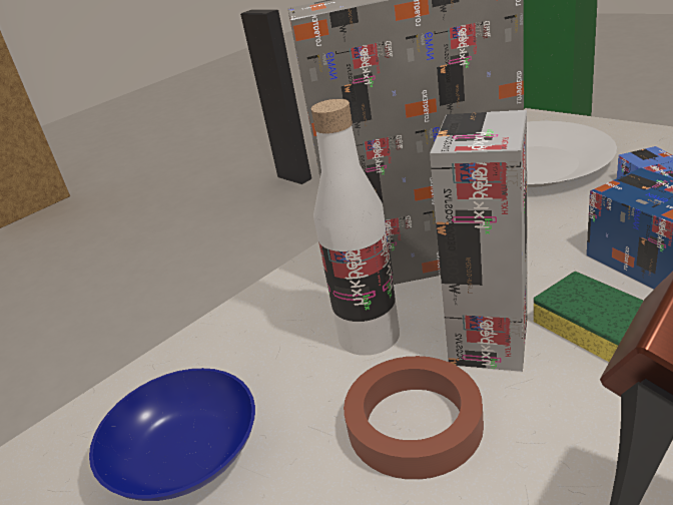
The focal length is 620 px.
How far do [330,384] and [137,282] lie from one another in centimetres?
204.2

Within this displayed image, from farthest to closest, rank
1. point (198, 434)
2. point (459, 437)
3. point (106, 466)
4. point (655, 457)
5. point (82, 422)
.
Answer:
point (82, 422)
point (198, 434)
point (106, 466)
point (459, 437)
point (655, 457)

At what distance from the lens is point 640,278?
60.6cm

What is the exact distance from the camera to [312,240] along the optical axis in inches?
98.29

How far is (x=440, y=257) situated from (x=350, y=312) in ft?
0.35

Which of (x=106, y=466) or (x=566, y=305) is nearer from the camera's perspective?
(x=106, y=466)

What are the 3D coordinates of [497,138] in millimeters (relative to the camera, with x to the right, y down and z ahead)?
(115, -81, 450)

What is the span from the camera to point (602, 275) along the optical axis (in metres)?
0.63

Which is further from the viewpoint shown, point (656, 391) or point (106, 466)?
point (106, 466)

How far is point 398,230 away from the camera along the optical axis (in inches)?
25.11

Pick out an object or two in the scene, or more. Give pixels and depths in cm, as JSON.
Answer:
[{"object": "box", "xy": [483, 236], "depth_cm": 47.3}, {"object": "bowl", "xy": [172, 434], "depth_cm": 52.8}]

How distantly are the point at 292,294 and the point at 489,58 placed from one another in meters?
0.31

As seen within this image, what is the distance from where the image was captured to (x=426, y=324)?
1.991ft

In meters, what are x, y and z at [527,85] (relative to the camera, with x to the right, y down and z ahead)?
(0.491, -0.430, 1.623)

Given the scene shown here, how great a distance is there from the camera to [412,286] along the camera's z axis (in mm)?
664

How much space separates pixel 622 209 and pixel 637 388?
1.068 feet

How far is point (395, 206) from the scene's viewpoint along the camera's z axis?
623 millimetres

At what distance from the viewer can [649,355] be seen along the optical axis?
0.991 ft
